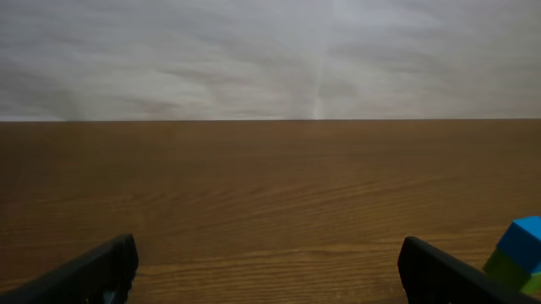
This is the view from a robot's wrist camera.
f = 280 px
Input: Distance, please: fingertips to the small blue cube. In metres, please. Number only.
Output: 0.236
